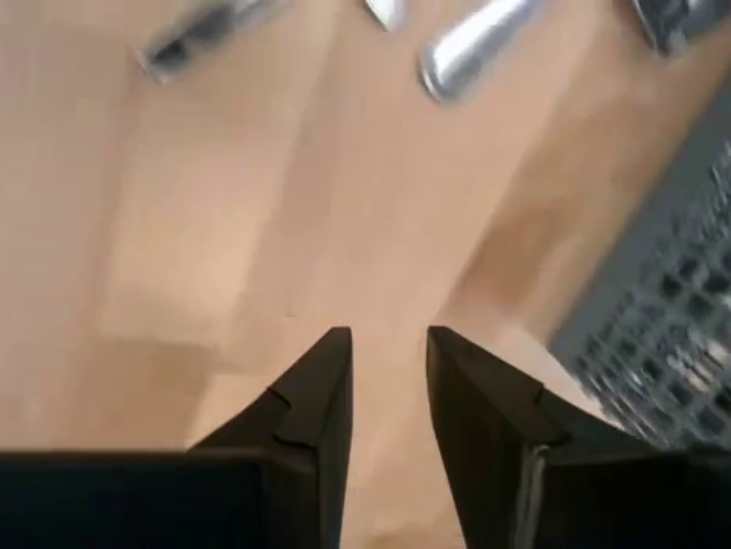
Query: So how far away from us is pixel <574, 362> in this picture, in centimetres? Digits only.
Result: 26.0
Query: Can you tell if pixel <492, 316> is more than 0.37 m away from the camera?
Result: no
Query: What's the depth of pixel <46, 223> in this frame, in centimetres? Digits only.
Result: 14.2
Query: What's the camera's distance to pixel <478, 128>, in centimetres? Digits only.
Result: 18.0
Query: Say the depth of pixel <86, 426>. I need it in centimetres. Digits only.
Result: 18.9
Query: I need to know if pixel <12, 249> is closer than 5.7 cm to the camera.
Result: no
